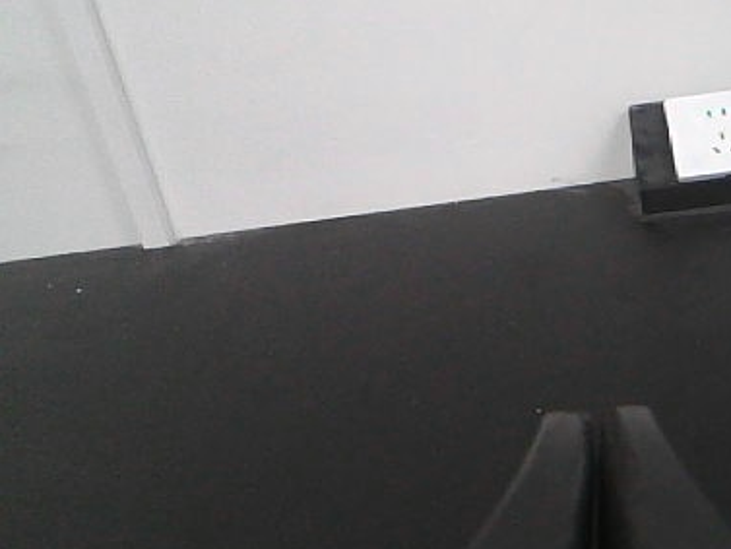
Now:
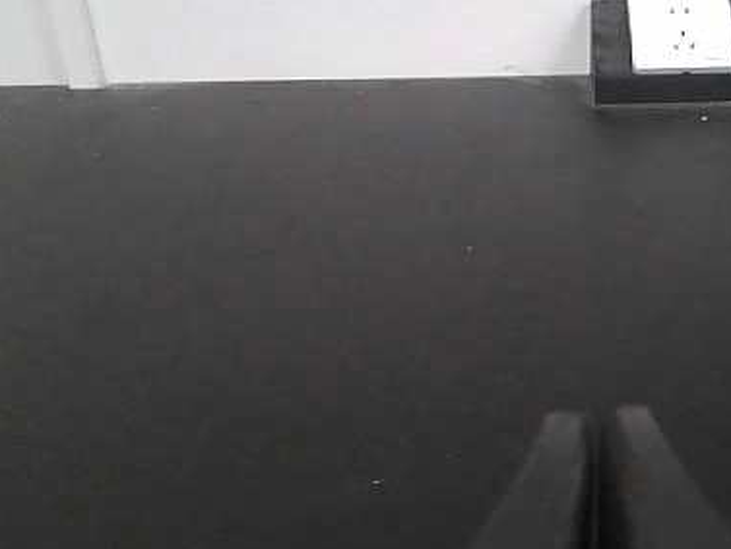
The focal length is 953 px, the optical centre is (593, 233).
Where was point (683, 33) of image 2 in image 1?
[722, 136]
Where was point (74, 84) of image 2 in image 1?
[147, 244]
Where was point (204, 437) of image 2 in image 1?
out of view
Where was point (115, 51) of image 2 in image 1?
[182, 208]
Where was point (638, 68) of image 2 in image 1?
[681, 176]
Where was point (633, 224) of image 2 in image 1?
[693, 361]
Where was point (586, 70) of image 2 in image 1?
[630, 176]
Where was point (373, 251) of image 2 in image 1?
[445, 419]
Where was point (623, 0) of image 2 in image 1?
[660, 107]
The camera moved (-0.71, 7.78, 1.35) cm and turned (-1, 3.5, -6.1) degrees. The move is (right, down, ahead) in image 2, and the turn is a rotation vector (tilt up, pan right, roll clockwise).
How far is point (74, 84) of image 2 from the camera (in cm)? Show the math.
Match in image 1: (147, 244)
Lens distortion: small
With the camera's turn undone = (147, 244) rotated by (1, -3.5, 6.1) degrees = (76, 175)
Disparity in y = 175 - 84 = 91 px
Pixels from centre = 175 - 233 = -58 px
Depth = (focal length × move down - pixels from centre × move ahead) / disparity = (953 × 7.78 - (-58) × 1.35) / 91 = (7414.34 - (-78.3)) / 91 = 7492.64 / 91 = 82.3 cm
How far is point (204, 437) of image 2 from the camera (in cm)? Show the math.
Match in image 1: out of view, so can't triangulate
Depth by eye ≈ 38.9 cm
